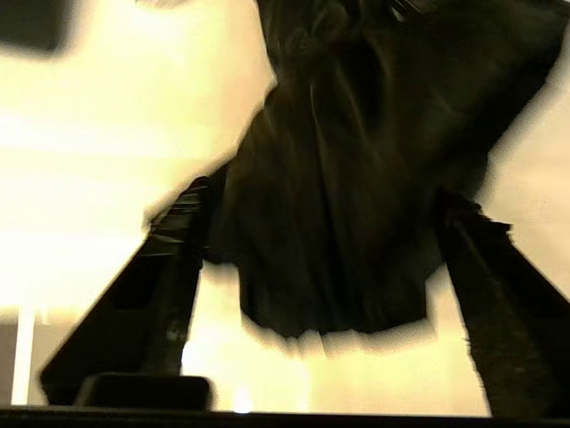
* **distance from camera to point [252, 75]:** 24.1cm.
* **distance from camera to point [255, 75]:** 24.1cm.
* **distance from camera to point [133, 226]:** 22.9cm.
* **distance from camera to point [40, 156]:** 22.9cm.
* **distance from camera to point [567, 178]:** 24.7cm.
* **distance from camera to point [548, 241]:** 24.3cm.
